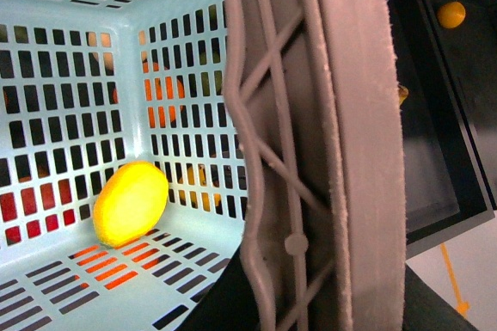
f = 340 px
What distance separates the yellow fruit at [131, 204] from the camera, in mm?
~290 mm
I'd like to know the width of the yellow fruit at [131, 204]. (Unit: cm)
~5.4 cm
